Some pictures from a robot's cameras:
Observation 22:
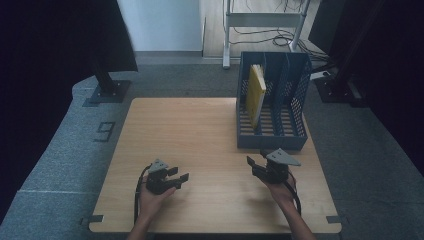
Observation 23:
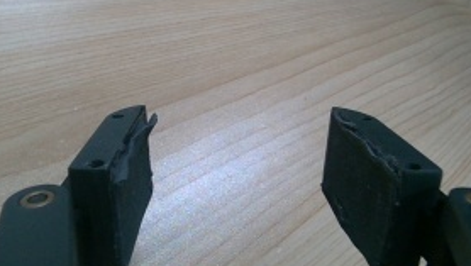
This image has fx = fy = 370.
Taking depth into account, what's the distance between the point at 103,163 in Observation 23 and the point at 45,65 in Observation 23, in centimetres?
10.5 cm
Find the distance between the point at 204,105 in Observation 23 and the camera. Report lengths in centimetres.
17.2 cm
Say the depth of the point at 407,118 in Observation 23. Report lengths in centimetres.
21.6 cm
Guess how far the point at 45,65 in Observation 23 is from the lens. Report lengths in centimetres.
15.6 cm
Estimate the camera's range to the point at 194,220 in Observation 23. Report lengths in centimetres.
13.7 cm
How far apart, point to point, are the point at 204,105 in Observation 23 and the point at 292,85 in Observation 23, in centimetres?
5.4 cm
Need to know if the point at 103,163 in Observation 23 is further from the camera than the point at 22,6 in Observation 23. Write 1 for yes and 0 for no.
0
